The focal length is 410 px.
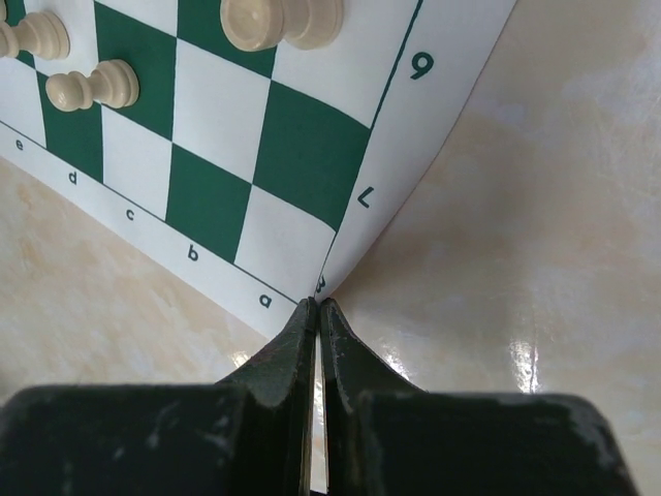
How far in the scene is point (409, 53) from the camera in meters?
0.103

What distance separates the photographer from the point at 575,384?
0.126 m

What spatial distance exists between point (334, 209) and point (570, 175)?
0.068m

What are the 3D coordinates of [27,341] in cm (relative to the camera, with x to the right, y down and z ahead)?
(-25.7, 7.7, 34.0)

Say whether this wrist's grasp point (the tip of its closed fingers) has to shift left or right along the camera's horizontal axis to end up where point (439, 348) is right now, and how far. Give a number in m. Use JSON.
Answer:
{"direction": "right", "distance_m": 0.042}

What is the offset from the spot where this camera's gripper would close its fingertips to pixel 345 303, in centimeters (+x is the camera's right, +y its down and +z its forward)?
(0.9, -0.1, 0.4)

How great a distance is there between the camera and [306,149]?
0.422 feet

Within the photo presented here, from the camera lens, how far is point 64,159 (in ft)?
0.619

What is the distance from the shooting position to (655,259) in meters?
0.099

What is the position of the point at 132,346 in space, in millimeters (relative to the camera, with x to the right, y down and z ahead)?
(-124, 60, 252)

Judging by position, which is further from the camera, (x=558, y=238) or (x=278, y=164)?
(x=278, y=164)

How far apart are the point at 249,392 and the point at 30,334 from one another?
384mm

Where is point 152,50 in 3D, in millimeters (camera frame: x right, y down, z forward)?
(-62, -70, 140)

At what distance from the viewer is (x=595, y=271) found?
0.107 metres

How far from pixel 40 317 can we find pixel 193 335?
0.171 m

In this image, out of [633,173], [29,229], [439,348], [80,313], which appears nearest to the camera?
[633,173]

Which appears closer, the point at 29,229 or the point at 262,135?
the point at 262,135

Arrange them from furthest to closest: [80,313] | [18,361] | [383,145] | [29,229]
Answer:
1. [18,361]
2. [80,313]
3. [29,229]
4. [383,145]

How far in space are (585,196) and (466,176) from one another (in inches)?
1.15

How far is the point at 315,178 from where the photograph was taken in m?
0.132

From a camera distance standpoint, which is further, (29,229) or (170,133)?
(29,229)

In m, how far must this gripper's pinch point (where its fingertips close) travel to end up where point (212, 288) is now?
0.058

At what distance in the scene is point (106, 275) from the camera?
8.84 inches

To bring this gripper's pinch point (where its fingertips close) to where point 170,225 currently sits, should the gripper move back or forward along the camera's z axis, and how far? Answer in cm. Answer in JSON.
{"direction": "forward", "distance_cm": 2.5}

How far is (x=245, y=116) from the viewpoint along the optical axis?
0.134 m

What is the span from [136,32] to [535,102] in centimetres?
13.1

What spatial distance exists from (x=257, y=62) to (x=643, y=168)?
0.352ft
